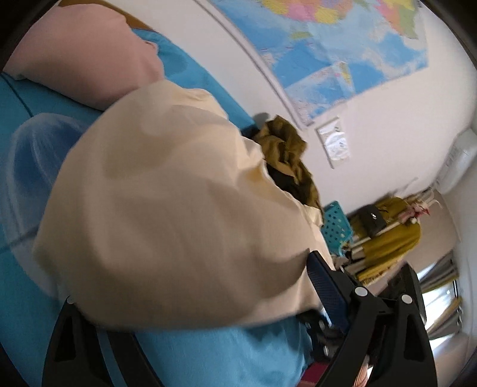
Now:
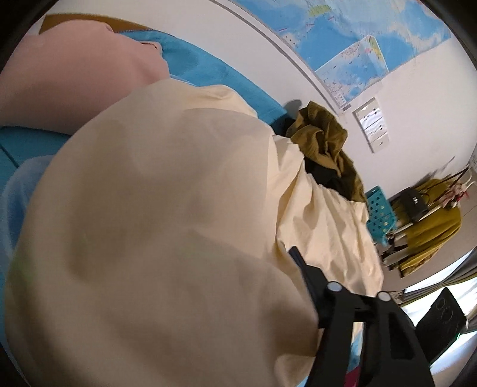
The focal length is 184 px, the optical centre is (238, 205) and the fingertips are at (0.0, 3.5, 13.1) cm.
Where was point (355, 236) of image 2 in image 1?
[307, 231]
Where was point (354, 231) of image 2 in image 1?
[307, 229]
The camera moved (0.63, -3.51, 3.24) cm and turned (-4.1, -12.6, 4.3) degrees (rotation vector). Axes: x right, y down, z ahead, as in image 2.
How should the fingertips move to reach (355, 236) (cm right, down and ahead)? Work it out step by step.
In image 1: (307, 231)
Lens distortion: too large to triangulate
Depth by eye ≈ 25.5 cm
Right of the camera ≈ 19.3 cm
Down from the camera ≈ 5.2 cm
Offset = (right, down, depth) - fingertips = (19.3, 5.2, 25.5) - (0.0, 3.5, 13.1) = (19.3, 1.7, 12.4) cm
Between the fingers? no
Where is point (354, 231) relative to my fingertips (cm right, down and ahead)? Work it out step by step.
In image 1: (307, 229)
Lens distortion: too large to triangulate
Depth by eye ≈ 26.0 cm
Right of the camera ≈ 19.4 cm
Down from the camera ≈ 4.4 cm
Offset = (right, down, depth) - fingertips = (19.4, 4.4, 26.0) - (0.0, 3.5, 13.1) = (19.4, 0.9, 12.9) cm
Between the fingers? no
